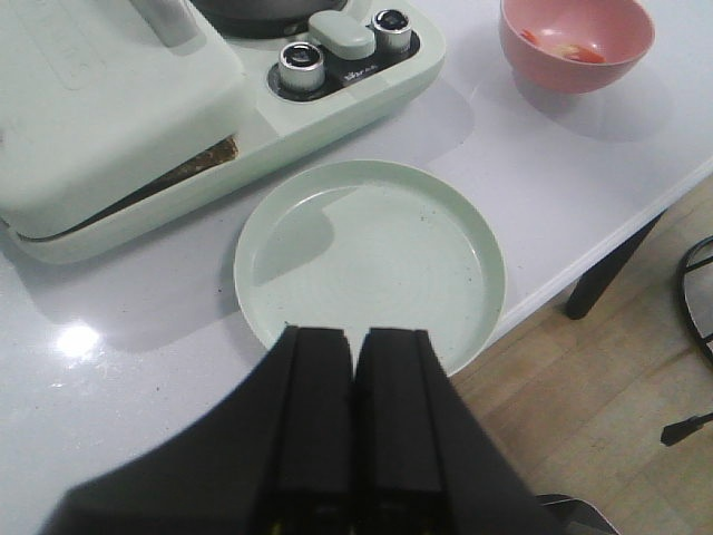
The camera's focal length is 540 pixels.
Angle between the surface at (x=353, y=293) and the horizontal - 1°
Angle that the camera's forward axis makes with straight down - 31°
